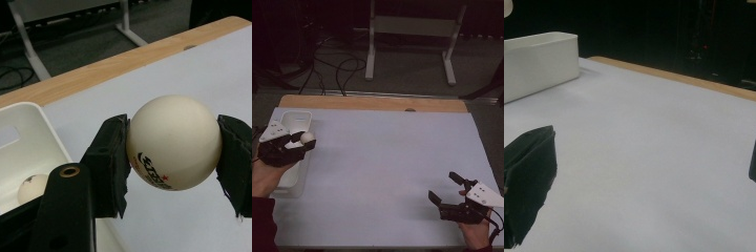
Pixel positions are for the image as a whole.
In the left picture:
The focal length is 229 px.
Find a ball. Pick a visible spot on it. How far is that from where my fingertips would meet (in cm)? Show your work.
Where the fingertips would meet: pixel (170, 141), depth: about 11.4 cm
Ball: pixel (175, 142), depth: about 8.4 cm
Forward = object depth - fingertip depth = 8.4 - 11.4 = -3.0 cm
Right of the fingertips: about -0.1 cm
Down from the fingertips: about -0.2 cm
Distance = sqrt(forward^2 + right^2 + down^2) = sqrt((-3.0)^2 + (-0.1)^2 + (-0.2)^2) = 3.0 cm
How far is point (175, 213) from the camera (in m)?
0.248
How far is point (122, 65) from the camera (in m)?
0.481
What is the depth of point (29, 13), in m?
1.485
